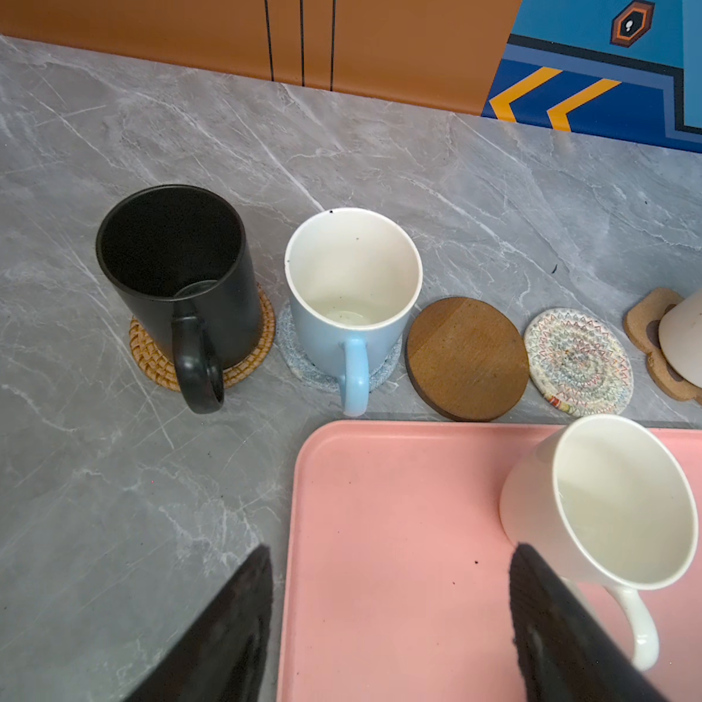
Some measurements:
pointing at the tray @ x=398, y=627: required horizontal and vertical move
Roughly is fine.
Right: 0 cm, down: 18 cm.
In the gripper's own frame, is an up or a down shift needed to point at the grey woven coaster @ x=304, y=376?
Down.
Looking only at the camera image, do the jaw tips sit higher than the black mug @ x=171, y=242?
No.
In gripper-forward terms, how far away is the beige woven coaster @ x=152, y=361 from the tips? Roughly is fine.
Approx. 20 cm.
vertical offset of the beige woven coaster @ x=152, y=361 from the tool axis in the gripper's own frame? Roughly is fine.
Down: 6 cm.
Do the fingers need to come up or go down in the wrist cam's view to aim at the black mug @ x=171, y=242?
Up.
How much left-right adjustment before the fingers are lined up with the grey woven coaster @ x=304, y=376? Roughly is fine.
Left: 7 cm.
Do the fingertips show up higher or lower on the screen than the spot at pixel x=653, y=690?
Higher.
